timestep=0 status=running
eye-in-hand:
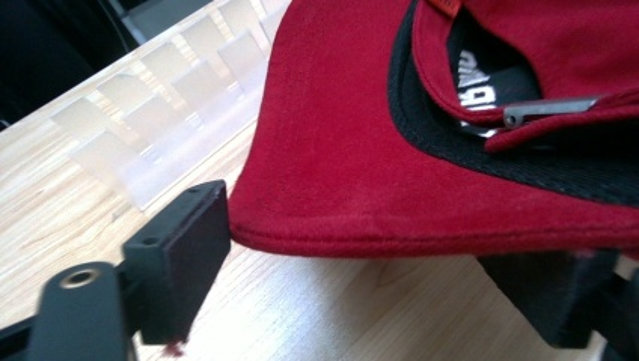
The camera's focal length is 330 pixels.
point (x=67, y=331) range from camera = 2.0 inches
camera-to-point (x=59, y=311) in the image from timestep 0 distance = 2.1 inches
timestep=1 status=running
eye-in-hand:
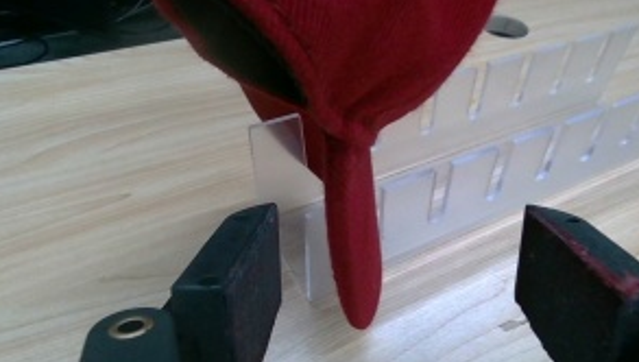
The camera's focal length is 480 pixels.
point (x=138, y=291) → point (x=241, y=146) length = 5.3 inches
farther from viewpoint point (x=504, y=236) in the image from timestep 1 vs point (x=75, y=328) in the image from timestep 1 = Point (x=504, y=236) in the image from timestep 1
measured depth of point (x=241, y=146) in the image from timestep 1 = 14.1 inches
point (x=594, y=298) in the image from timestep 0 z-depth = 2.7 inches
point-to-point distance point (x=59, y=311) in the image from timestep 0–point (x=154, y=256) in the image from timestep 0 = 0.7 inches
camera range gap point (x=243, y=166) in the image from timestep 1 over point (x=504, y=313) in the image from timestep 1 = 3.2 inches
